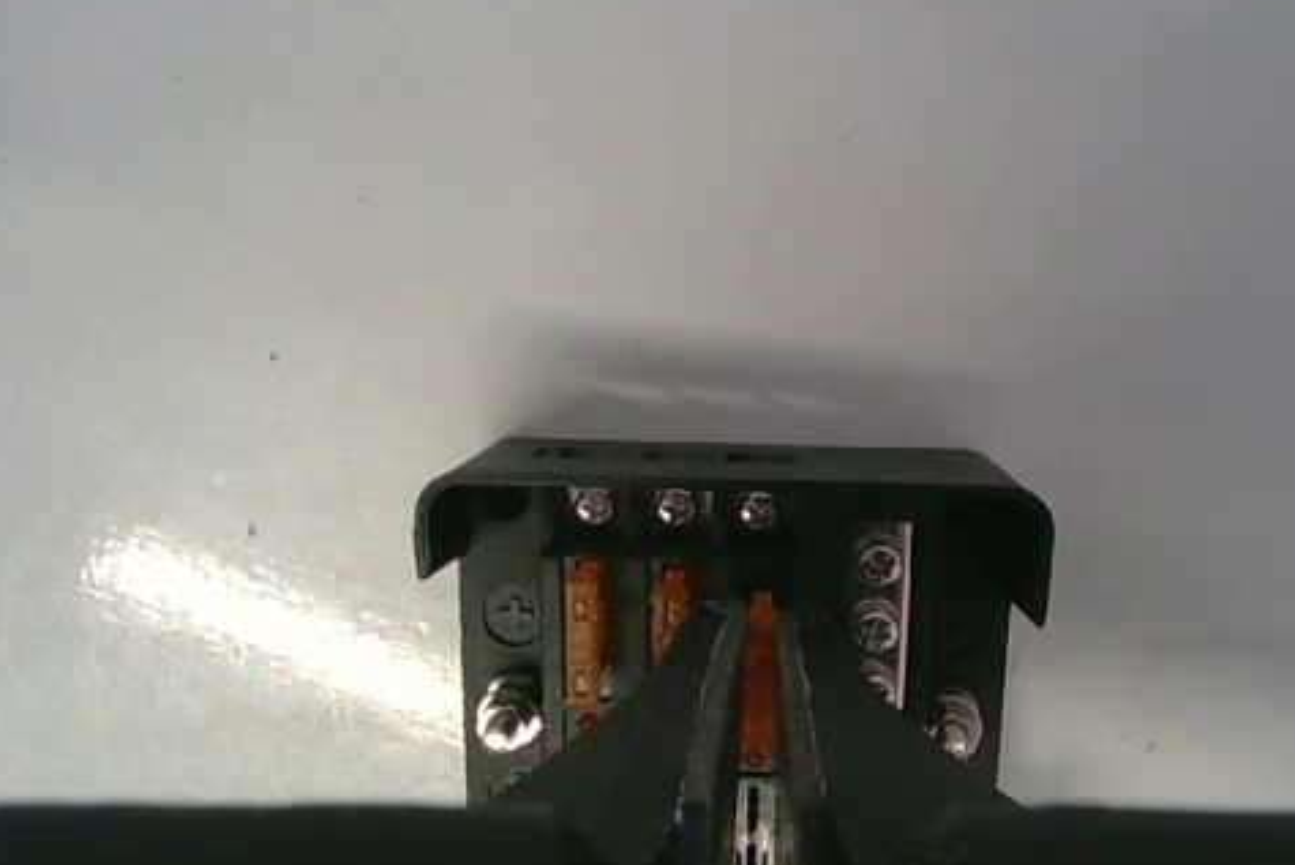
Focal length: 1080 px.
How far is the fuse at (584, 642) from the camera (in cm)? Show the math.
Physical size ≈ 2.3 cm
Endpoints: (584, 560), (584, 702)
Size in pixels = 702 - 560 = 142 px
Depth = focal length * physical size / size in pixels = 1080 * 2.3 / 142 = 17.5 cm
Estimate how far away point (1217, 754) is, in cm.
19.0
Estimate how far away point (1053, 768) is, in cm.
19.0
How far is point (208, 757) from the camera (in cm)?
18.7
